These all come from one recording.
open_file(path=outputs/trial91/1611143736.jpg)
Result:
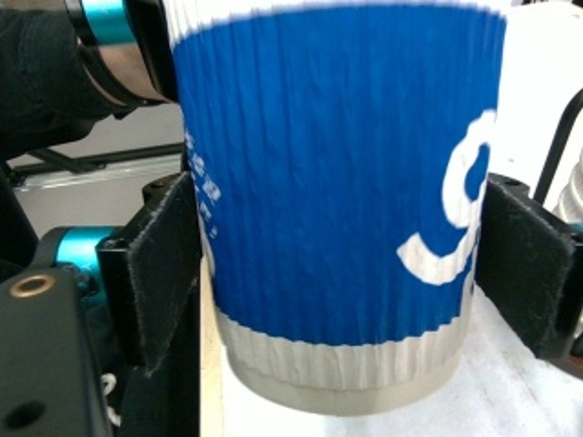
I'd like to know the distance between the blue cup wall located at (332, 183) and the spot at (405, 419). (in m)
0.182 meters
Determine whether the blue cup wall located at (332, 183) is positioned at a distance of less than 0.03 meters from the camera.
nope
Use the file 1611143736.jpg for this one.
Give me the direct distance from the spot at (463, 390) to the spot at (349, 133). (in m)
0.198 meters
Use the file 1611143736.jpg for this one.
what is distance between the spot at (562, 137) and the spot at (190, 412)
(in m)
0.242 meters
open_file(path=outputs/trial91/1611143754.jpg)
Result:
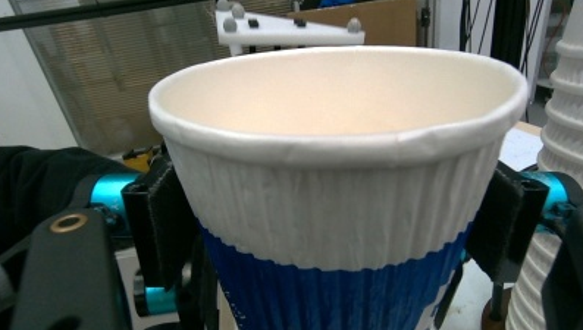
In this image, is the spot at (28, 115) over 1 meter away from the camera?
yep
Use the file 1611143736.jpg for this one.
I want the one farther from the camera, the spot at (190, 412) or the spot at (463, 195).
the spot at (190, 412)
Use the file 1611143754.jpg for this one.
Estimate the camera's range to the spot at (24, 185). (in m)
0.295 meters
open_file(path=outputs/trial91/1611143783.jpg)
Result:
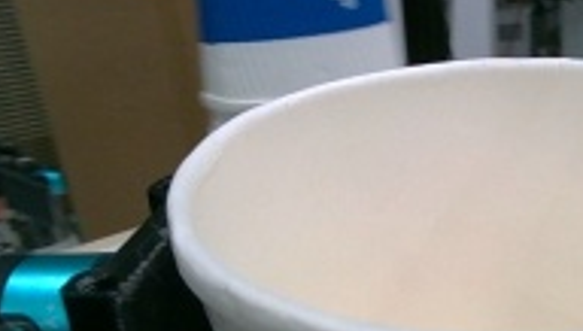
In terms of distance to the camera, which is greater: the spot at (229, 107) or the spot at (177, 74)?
the spot at (177, 74)
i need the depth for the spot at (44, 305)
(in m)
0.086 meters
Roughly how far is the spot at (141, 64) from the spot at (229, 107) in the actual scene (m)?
1.855 meters
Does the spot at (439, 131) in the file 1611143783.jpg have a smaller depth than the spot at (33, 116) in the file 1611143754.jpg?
yep
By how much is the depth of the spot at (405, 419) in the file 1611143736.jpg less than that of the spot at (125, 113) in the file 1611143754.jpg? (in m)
1.926 meters
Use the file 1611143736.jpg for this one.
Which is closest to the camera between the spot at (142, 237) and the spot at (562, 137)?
the spot at (142, 237)
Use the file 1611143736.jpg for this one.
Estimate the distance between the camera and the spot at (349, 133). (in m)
0.066 meters
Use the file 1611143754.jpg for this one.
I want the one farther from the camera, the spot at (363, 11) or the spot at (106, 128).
the spot at (106, 128)
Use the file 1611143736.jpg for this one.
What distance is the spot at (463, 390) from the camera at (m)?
0.210 meters
